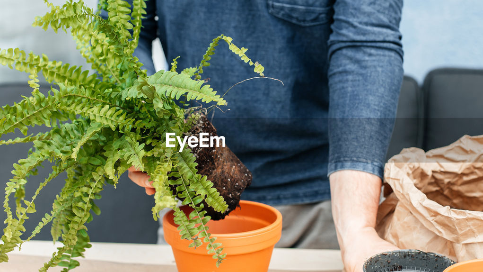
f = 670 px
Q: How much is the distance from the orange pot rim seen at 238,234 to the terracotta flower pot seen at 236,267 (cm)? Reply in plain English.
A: Going straight from the orange pot rim seen at 238,234 to the terracotta flower pot seen at 236,267 covers 5.2 cm.
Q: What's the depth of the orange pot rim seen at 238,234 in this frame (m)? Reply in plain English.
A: The camera is separated from the orange pot rim seen at 238,234 by 0.835 m.
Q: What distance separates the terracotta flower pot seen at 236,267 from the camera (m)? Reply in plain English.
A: The terracotta flower pot seen at 236,267 has a depth from the camera of 0.860 m.
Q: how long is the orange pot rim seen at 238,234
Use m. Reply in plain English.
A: At its longest, the orange pot rim seen at 238,234 measures roughly 0.150 m.
